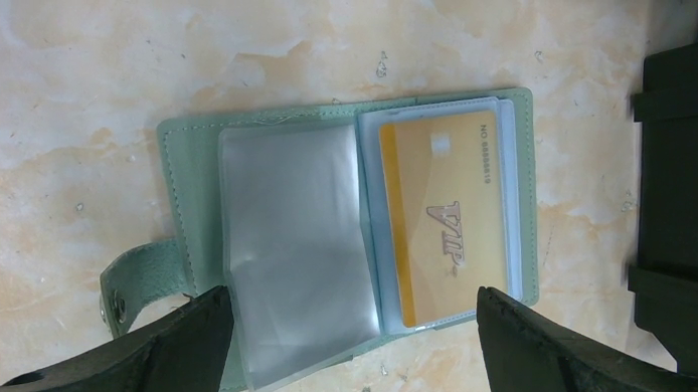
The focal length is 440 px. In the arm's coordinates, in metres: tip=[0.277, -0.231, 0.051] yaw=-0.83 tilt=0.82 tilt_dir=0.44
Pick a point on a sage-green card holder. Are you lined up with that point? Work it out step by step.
Sage-green card holder: at (170, 266)
Going straight down, the gripper lands at: (334, 283)
Gap right in the picture ~ -0.061 m
Gap up in the picture ~ 0.008 m
Picture right, in the arm's axes = (cos(yaw), sin(yaw)) = (cos(-0.83), sin(-0.83)) = (0.675, -0.738)
Picture up, in the arm's axes = (-sin(yaw), cos(yaw)) = (0.738, 0.675)
Move = gap right * picture right + gap up * picture up = -0.061 * (0.675, -0.738) + 0.008 * (0.738, 0.675) = (-0.035, 0.050) m
New position = tip + move = (0.277, -0.231) + (-0.035, 0.050) = (0.242, -0.181) m
Length of the move = sqrt((-0.035)**2 + 0.050**2) = 0.061 m
Lined up (within 0.02 m)? 0.061 >= 0.02, so no
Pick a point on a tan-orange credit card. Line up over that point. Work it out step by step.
Tan-orange credit card: at (440, 150)
Going straight down, the gripper lands at: (334, 283)
Gap right in the picture ~ 0.044 m
Gap up in the picture ~ 0.054 m
Picture right, in the arm's axes = (cos(yaw), sin(yaw)) = (cos(-0.83), sin(-0.83)) = (0.675, -0.738)
Picture up, in the arm's axes = (-sin(yaw), cos(yaw)) = (0.738, 0.675)
Move = gap right * picture right + gap up * picture up = 0.044 * (0.675, -0.738) + 0.054 * (0.738, 0.675) = (0.070, 0.004) m
New position = tip + move = (0.277, -0.231) + (0.070, 0.004) = (0.347, -0.227) m
Length of the move = sqrt(0.070**2 + 0.004**2) = 0.070 m
Lined up before the move (within 0.02 m)? 0.070 >= 0.02, so no
